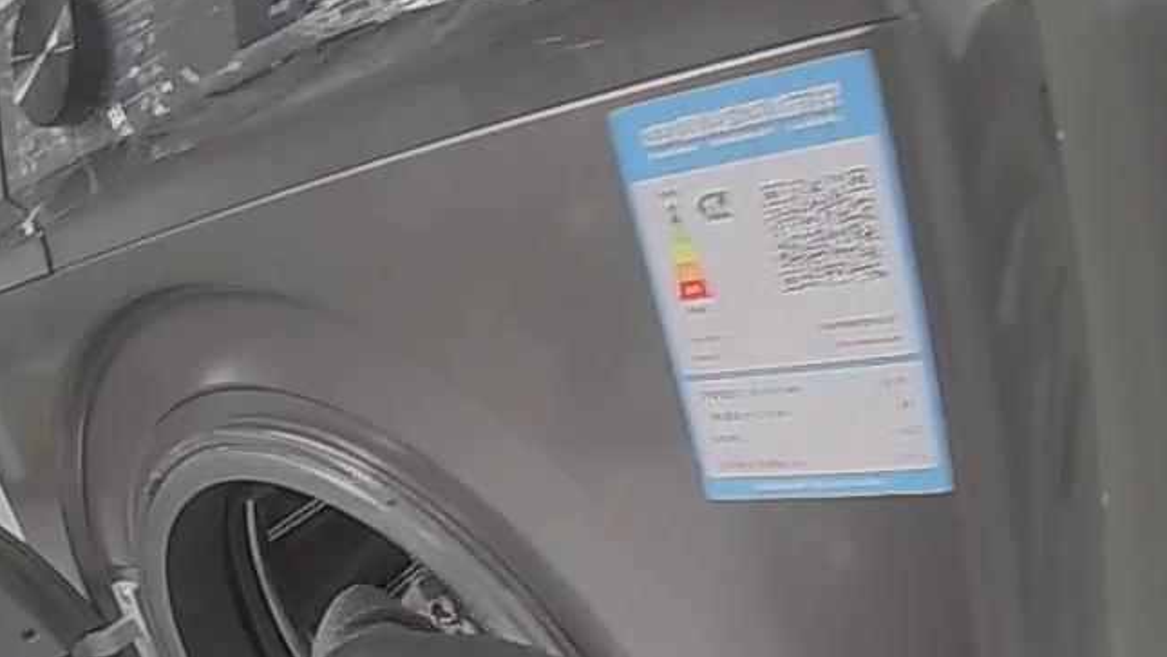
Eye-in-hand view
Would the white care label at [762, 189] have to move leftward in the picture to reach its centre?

Yes.

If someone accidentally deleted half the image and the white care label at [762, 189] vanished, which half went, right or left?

Right.

